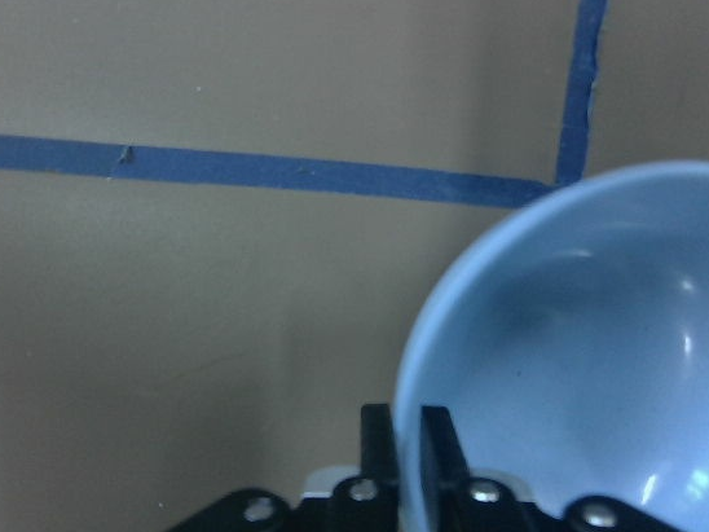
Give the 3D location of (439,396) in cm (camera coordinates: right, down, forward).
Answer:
(2.5, 3.9, 18.1)

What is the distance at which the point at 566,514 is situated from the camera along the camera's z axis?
11.0 cm

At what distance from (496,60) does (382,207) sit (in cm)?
5.8

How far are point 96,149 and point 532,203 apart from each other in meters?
0.138

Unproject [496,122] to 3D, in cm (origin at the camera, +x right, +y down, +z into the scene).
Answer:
(4.5, -4.6, 19.2)

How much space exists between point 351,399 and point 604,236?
0.312 ft

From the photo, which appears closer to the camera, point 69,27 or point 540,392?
point 69,27

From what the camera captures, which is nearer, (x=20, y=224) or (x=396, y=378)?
(x=20, y=224)

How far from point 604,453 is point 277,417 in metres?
0.106

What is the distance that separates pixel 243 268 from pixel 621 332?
120 mm

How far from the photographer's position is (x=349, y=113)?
0.186 m

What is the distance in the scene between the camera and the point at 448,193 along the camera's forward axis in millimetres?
194

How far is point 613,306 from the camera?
0.188 meters

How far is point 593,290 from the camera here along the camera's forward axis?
0.187 m

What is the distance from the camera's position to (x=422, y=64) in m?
0.186

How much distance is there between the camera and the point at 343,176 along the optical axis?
0.189 metres

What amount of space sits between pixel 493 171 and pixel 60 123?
0.441 ft

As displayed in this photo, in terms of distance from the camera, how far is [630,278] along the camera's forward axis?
18.6cm

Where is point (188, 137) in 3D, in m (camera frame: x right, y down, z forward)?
(-0.051, -0.039, 0.181)

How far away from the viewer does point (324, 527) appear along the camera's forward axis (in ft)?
0.369
